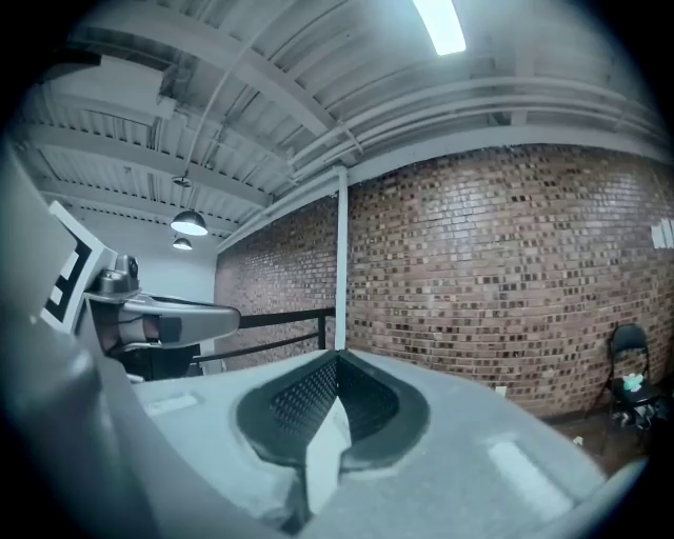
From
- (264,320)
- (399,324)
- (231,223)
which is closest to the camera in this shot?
(264,320)

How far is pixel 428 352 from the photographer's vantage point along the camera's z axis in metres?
1.08

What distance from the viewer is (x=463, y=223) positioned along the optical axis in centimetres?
102.8

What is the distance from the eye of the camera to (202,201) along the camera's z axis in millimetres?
2668

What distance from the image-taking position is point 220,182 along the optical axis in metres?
2.01

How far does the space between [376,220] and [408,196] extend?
1.227 feet

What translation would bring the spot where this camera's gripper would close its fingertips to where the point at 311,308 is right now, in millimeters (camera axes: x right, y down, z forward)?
(-319, 405, 1756)

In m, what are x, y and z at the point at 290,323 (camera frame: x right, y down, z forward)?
(-0.654, 0.718, 2.051)

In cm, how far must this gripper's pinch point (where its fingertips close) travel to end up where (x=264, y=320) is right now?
106.1

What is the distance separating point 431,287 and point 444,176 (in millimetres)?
986

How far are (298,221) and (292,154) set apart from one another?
90.2cm

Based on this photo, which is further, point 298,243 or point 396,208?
point 298,243

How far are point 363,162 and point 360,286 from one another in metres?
1.42

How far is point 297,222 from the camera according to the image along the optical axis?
221.0 cm

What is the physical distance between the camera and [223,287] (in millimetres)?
4002

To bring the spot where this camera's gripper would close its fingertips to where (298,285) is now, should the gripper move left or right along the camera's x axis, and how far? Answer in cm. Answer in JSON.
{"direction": "left", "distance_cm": 51.4}

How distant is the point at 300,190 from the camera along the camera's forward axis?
2.00 metres

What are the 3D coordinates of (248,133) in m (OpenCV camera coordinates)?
(-1.019, -1.553, 1.316)

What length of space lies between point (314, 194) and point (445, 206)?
162.2cm

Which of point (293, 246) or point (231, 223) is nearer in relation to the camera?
point (293, 246)

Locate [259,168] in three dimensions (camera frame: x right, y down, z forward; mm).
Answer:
(-1210, -1567, 2058)

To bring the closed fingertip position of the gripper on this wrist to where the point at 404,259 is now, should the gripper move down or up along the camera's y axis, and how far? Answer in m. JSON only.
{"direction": "up", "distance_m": 0.149}

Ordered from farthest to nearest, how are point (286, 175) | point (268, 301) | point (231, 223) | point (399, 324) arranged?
point (231, 223) → point (268, 301) → point (286, 175) → point (399, 324)

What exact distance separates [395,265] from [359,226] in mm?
555

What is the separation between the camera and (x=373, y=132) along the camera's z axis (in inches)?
46.07

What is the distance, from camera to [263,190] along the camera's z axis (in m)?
2.60

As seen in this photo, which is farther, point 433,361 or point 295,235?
point 295,235
